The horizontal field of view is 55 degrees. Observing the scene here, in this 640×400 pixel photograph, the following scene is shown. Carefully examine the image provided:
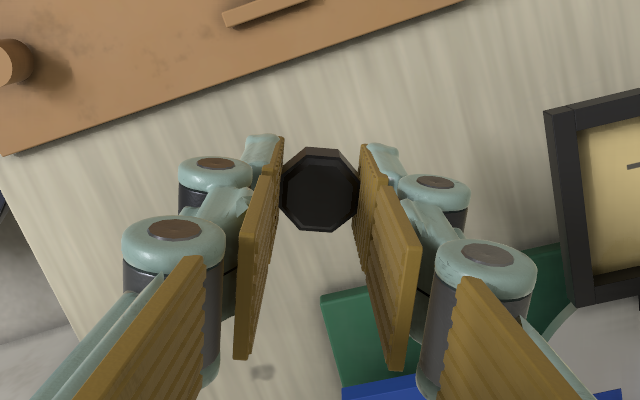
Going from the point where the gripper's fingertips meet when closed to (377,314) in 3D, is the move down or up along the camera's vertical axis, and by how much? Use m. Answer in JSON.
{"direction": "down", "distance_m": 0.028}

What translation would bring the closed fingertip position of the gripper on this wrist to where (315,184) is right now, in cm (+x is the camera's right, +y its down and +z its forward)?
(-0.1, -0.7, 0.8)

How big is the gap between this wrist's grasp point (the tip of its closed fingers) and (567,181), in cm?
14.1

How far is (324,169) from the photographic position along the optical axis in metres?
0.21

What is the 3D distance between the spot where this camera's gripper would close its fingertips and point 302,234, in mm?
158

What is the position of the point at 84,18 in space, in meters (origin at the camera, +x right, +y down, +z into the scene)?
(-0.120, -0.092, 0.310)

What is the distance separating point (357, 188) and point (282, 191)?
0.03 m

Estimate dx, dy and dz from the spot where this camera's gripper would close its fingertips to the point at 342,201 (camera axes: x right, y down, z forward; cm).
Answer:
(0.8, -0.1, 1.0)

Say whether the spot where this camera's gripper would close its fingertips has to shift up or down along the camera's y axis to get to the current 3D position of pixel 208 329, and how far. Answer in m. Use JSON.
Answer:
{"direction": "down", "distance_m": 0.026}

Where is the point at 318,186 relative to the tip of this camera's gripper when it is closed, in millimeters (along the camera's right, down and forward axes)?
(0, -6, 8)

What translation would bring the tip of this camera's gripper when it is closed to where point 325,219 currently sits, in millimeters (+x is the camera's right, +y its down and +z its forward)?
(2, 5, 12)

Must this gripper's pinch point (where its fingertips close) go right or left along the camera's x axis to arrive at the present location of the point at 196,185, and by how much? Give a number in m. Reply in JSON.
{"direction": "left", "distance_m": 0.033}

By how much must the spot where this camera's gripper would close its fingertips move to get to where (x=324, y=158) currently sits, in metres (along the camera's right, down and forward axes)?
(0.002, -0.015, 0.007)

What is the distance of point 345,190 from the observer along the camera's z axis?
0.685 feet

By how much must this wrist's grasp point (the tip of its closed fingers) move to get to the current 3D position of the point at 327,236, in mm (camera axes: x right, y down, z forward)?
(4, 20, 157)

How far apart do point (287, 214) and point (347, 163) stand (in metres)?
0.03

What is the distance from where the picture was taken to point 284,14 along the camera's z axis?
12.19 inches

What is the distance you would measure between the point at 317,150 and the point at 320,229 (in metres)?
0.03

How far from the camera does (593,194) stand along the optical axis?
29.5 cm

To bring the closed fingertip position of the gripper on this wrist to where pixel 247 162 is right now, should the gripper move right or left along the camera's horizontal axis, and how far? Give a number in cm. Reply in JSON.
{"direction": "left", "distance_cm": 2.2}
